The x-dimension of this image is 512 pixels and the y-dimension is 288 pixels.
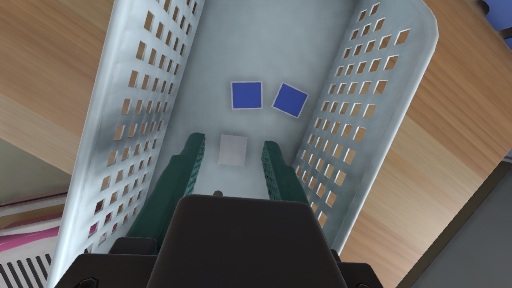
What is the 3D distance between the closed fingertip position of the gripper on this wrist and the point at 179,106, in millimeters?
59

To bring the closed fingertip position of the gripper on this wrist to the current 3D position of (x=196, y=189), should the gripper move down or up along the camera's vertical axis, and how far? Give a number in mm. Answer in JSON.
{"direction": "down", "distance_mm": 39}

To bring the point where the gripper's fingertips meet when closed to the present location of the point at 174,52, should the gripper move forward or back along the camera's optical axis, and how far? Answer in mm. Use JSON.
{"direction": "back", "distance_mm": 22}

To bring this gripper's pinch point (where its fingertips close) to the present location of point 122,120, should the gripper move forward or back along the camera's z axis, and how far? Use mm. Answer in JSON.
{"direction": "back", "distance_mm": 54}

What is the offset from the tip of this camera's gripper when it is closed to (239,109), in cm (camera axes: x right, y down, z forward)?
(0.3, -3.1, 1.6)

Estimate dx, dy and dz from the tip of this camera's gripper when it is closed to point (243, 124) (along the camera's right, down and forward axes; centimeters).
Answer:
(0.6, -1.9, 2.1)

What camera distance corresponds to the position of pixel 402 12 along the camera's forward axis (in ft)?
0.419

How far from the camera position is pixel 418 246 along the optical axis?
0.238m

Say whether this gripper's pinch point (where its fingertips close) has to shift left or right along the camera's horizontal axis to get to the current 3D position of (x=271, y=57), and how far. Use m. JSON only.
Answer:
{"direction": "right", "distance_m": 0.030}

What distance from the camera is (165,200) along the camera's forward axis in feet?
0.294

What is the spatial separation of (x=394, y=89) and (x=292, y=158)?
0.103 m

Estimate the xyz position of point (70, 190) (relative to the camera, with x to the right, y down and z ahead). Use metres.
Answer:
(-0.085, 0.021, 0.098)

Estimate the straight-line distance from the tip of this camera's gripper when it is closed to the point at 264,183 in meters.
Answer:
0.055

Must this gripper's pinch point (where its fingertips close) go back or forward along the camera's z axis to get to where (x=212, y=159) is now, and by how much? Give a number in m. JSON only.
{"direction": "forward", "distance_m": 0.024}

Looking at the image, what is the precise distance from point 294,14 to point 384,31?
0.072 meters

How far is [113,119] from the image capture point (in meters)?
0.106

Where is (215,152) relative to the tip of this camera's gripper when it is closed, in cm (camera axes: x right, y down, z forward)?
(-1.9, 0.5, 2.3)

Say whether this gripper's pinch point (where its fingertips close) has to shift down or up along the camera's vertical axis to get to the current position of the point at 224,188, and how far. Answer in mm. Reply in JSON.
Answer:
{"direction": "down", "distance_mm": 39}

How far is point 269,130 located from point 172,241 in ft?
0.527

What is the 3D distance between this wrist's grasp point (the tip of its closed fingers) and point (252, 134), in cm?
2.9
